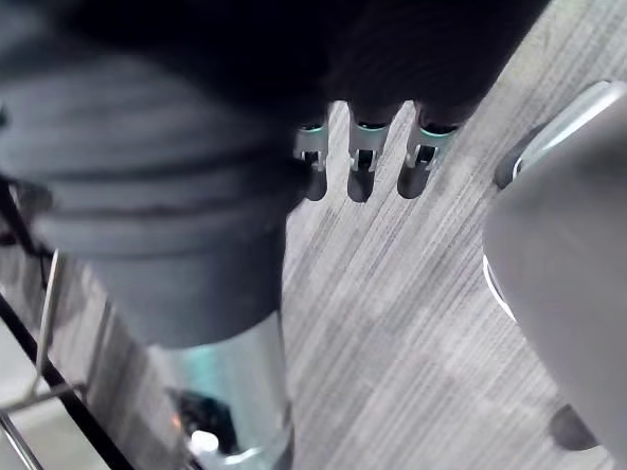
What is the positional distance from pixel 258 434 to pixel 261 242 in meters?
0.05

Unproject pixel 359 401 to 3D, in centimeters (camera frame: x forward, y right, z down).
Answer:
(63.5, 9.4, 34.0)

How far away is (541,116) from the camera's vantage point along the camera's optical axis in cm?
50.8

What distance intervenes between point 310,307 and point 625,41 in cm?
65.3

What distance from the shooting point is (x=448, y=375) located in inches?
22.70

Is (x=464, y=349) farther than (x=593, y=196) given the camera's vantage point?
Yes

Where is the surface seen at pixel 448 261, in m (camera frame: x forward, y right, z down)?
(0.571, 0.240, 0.049)

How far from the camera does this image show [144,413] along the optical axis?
33.41 inches

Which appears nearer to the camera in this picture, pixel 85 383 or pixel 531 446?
pixel 531 446

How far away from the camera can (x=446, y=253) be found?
1.875 ft

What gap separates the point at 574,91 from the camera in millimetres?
487

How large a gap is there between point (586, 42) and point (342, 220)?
45.1cm

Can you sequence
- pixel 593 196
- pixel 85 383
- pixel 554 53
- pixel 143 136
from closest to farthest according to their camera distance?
pixel 143 136, pixel 593 196, pixel 554 53, pixel 85 383

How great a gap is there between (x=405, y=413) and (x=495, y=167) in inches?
18.73

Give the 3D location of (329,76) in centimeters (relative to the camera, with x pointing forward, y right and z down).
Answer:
(6.5, 0.3, -3.1)

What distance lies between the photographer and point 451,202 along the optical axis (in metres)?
0.56

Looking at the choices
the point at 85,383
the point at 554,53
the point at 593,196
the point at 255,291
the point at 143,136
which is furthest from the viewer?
the point at 85,383

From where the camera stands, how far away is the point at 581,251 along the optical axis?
0.15 m

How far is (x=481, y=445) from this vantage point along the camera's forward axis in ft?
1.82

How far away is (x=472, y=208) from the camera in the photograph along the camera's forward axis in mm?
552

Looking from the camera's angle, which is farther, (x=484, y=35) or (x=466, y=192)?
(x=466, y=192)

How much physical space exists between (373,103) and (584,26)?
61.0cm

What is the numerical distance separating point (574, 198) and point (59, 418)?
1.31 metres
